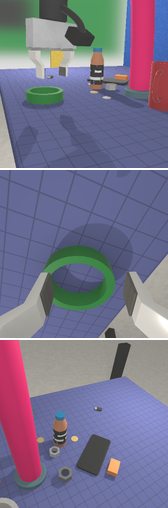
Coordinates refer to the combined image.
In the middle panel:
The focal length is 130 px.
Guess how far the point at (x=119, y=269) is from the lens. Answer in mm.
Depth: 188 millimeters.
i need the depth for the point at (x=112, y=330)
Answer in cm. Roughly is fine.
I'd estimate 169 centimeters.
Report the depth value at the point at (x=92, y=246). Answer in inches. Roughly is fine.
7 inches from the camera.
